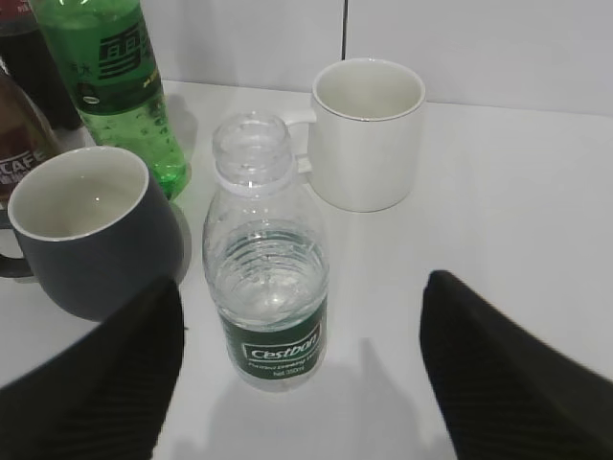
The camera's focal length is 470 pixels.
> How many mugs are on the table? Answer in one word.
Two
> Say the depth of the cestbon @ [268, 279].
189mm
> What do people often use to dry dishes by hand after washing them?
A dish towel
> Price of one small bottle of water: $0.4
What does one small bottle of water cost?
One small bottle of water costs $0.4.
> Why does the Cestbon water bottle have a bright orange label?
The label on the Cestbon bottle is actually green, not orange.
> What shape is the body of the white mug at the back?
Roughly cylindrical
